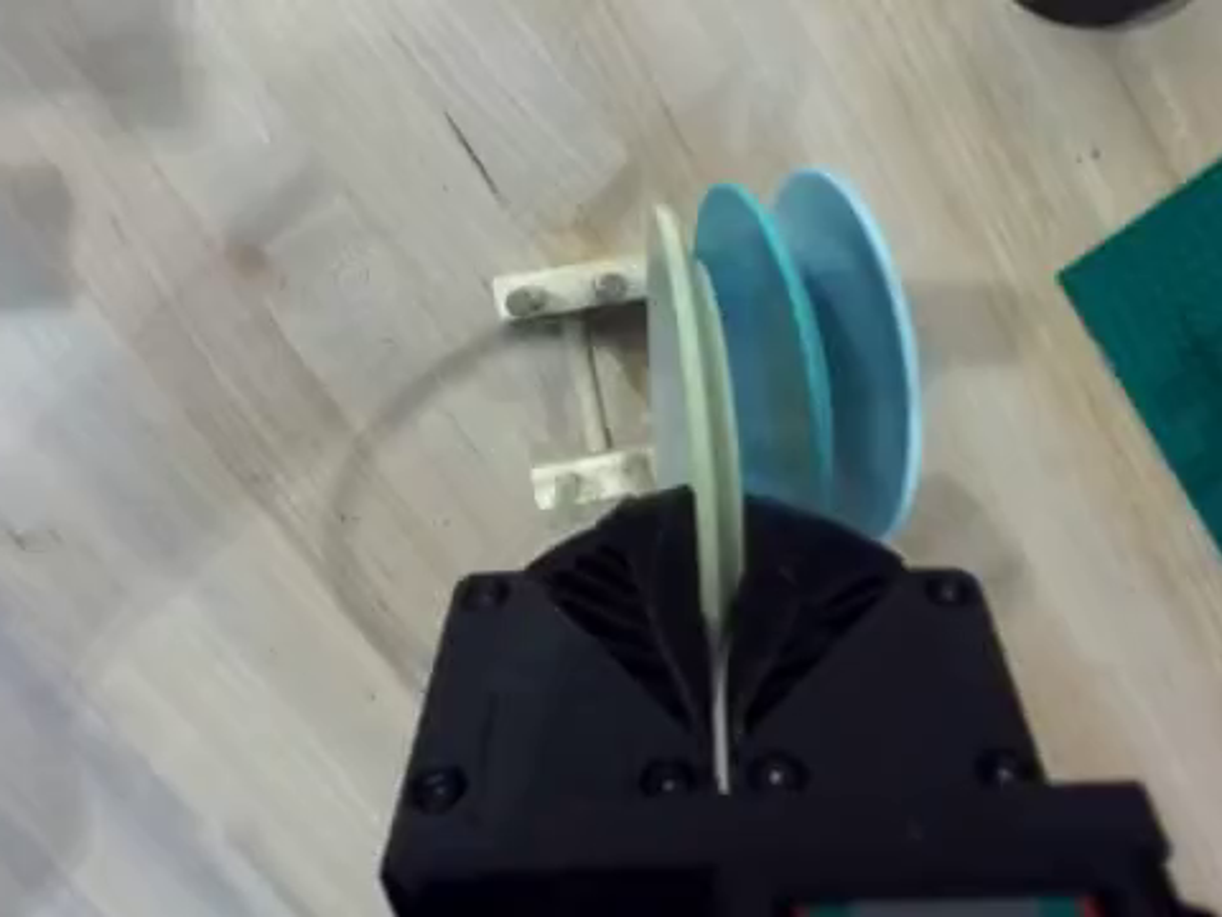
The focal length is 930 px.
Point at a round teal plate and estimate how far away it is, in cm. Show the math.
Pixel: (831, 227)
Edges: (826, 174), (892, 533)
Size in pixels = sqrt((892 - 826)**2 + (533 - 174)**2) = 365 px
True size ~ 9.9 cm
Depth = focal length * true size / size in pixels = 930 * 9.9 / 365 = 25.2 cm
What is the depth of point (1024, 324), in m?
0.357
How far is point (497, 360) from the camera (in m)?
0.338
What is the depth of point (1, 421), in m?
0.320
